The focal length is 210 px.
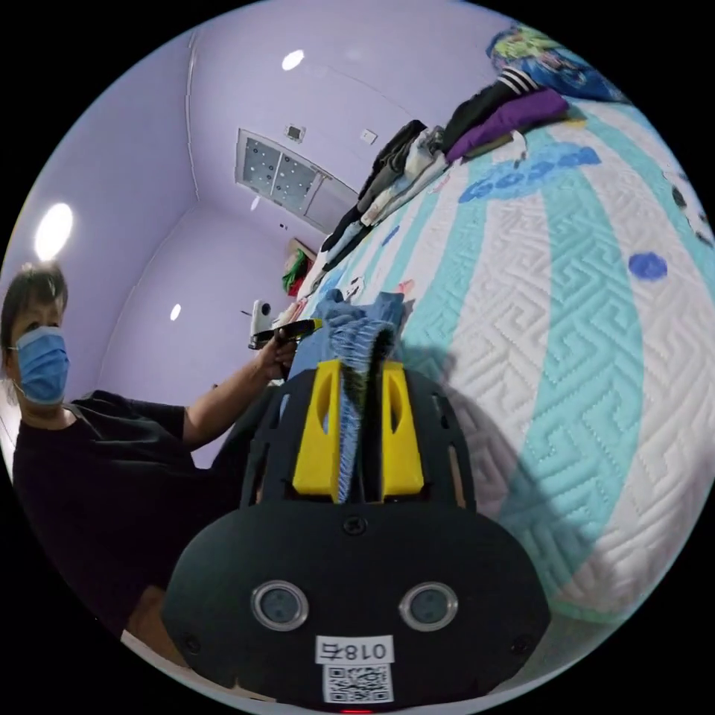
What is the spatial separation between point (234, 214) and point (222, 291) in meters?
1.178

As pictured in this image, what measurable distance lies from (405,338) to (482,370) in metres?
0.095

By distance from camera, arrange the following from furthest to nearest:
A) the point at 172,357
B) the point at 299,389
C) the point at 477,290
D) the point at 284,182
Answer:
the point at 172,357 → the point at 284,182 → the point at 477,290 → the point at 299,389

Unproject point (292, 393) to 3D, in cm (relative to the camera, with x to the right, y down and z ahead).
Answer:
(-2.9, 1.4, 9.2)

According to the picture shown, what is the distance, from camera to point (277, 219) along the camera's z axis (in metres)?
2.095

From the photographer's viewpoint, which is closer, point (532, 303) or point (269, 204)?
point (532, 303)

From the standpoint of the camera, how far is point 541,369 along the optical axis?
8.7 centimetres

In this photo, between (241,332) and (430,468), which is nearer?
(430,468)

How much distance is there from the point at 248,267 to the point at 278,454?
3046mm

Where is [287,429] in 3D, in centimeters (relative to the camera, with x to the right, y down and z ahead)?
(-2.6, 2.6, 7.6)

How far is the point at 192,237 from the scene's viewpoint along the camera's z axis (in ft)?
6.675

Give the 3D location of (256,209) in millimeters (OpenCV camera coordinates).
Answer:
(-1240, -1921, 2032)

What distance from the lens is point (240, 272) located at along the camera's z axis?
2.394 m

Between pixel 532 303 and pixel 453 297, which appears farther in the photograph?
pixel 453 297

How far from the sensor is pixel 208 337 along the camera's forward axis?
227.9 centimetres

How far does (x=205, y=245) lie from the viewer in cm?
213.5

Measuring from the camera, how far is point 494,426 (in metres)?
0.097

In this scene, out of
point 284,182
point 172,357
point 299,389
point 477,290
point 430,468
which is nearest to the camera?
point 430,468

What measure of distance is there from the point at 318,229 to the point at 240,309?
140.1 centimetres

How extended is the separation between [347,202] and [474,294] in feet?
6.462

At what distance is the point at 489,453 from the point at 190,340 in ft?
9.971

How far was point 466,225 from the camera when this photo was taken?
20.2cm

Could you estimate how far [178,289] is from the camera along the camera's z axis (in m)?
2.048
